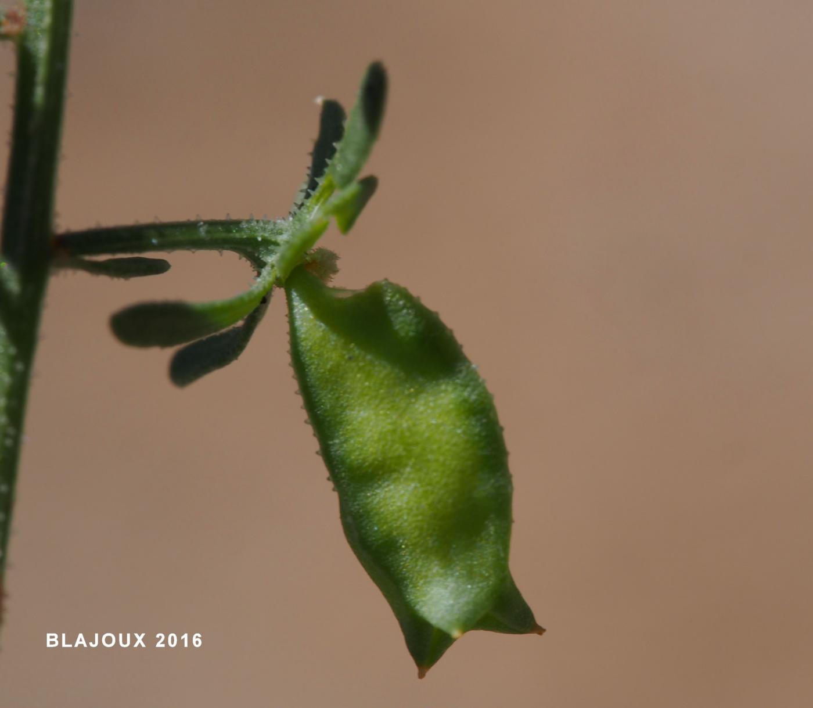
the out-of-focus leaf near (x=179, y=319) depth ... 1.7 inches
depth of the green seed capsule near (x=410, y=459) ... 1.8 inches
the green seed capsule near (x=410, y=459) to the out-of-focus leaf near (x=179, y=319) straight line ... 0.3 inches
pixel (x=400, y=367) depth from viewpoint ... 1.8 inches
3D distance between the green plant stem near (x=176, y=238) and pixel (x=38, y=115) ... 0.2 inches
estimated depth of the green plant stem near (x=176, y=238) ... 1.7 inches
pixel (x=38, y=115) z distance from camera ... 1.6 inches
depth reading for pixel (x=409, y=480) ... 1.8 inches
